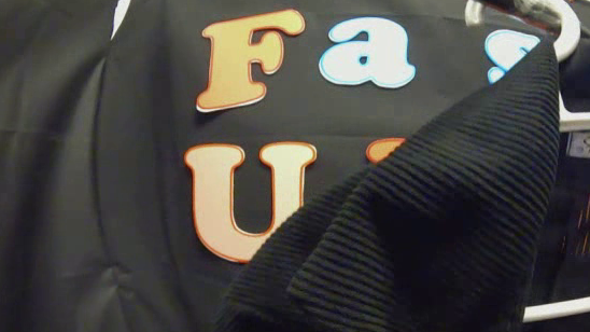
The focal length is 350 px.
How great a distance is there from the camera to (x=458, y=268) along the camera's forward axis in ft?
0.340

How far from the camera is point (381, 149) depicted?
0.737m

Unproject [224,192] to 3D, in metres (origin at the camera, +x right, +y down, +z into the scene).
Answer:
(-0.167, 0.067, 0.804)

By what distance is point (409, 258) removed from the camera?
0.358ft

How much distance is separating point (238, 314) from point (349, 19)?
0.921m

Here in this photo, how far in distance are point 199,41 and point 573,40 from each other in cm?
93.2

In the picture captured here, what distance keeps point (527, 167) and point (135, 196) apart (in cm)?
90.5

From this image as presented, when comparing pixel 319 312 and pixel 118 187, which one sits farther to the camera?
pixel 118 187

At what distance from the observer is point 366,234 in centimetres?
10.9

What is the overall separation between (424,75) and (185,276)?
83.2cm

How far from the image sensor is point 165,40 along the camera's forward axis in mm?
919

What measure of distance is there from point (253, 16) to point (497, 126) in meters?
0.941

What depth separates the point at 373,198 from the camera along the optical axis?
10.9cm

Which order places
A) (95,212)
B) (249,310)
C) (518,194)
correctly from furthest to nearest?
(95,212)
(249,310)
(518,194)

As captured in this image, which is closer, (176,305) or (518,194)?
(518,194)

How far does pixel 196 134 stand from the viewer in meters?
0.839

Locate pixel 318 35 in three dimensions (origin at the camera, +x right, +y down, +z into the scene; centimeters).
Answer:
(4.3, -39.2, 86.0)

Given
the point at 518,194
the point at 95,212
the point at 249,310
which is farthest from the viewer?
the point at 95,212

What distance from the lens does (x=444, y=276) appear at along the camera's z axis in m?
0.106

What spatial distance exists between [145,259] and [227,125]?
441mm

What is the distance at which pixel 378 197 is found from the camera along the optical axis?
4.25 inches

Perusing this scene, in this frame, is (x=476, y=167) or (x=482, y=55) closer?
(x=476, y=167)

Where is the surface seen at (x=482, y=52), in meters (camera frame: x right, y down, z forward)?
(0.474, -0.365, 0.786)
